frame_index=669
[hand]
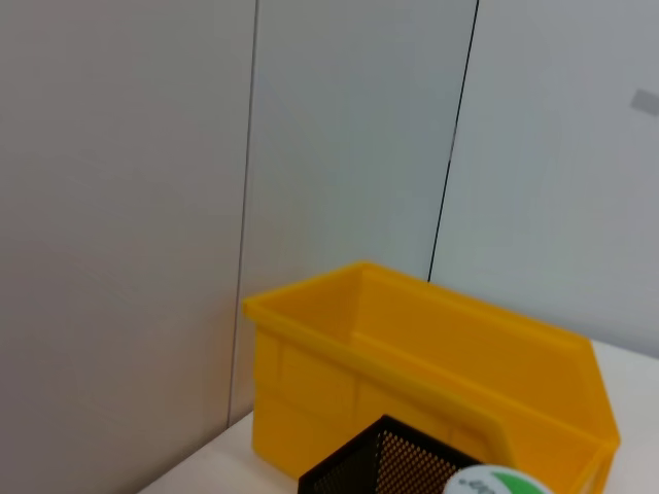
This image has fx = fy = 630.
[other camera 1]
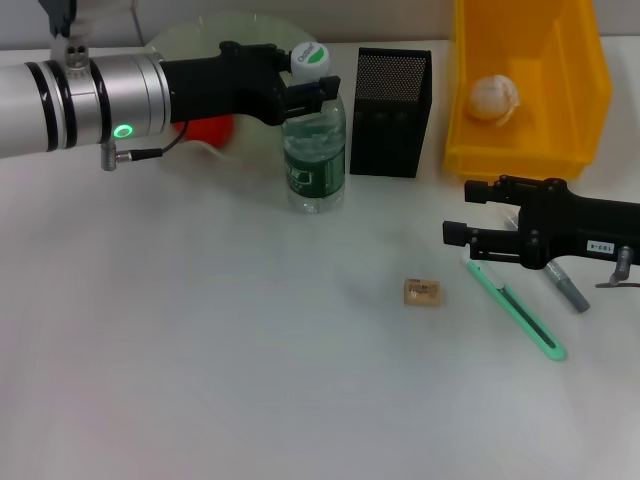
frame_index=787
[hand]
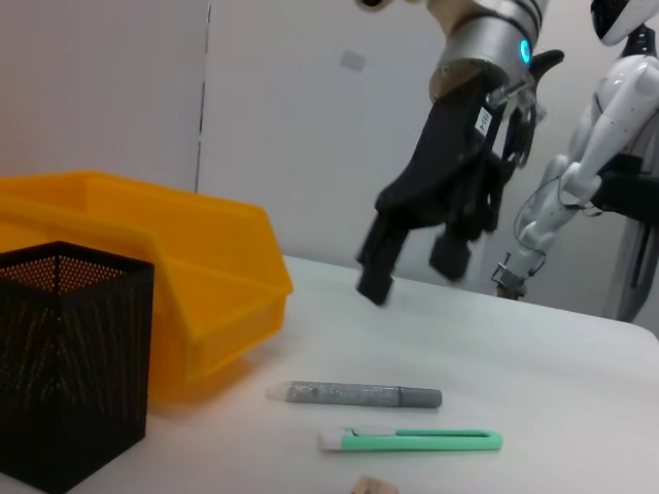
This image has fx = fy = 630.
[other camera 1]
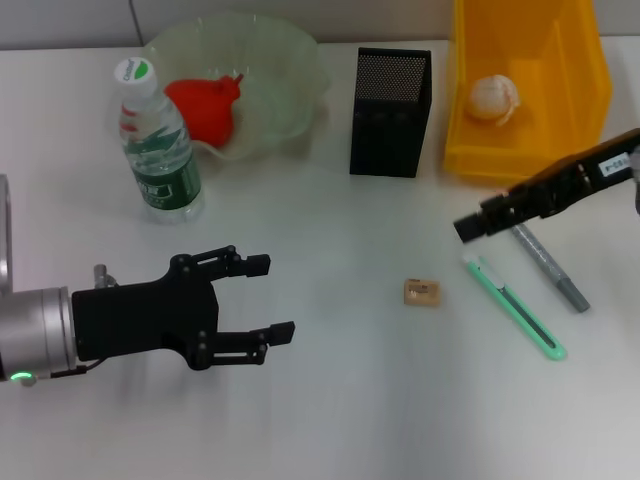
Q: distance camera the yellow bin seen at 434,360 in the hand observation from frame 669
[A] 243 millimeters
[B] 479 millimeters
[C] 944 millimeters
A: [B] 479 millimeters
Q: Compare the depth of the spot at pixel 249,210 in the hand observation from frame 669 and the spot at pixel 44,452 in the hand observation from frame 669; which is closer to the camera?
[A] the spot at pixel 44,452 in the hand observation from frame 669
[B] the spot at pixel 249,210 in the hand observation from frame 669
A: [A] the spot at pixel 44,452 in the hand observation from frame 669
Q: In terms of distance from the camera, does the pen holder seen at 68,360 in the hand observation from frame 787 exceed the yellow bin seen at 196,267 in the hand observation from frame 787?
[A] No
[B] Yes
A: [A] No
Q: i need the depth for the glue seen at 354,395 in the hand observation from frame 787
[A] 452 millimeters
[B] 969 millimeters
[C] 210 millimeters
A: [A] 452 millimeters
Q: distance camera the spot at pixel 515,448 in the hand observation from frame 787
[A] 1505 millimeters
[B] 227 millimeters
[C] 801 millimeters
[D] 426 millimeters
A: [D] 426 millimeters
